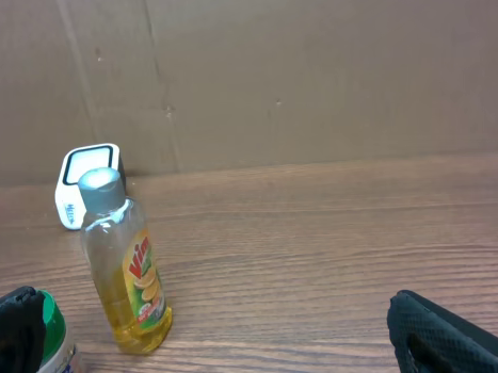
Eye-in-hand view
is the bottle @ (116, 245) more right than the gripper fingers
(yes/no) no
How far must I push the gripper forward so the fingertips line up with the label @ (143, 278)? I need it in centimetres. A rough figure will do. 15cm
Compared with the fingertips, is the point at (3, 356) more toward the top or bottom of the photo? bottom
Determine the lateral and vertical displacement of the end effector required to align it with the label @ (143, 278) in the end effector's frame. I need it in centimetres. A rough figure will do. 7cm left, then 12cm down
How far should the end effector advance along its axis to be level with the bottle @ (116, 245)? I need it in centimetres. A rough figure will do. 14cm
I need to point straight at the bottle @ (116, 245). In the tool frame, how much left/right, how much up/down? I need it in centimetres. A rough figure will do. 8cm left, then 8cm down
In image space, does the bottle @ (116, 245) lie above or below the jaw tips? above
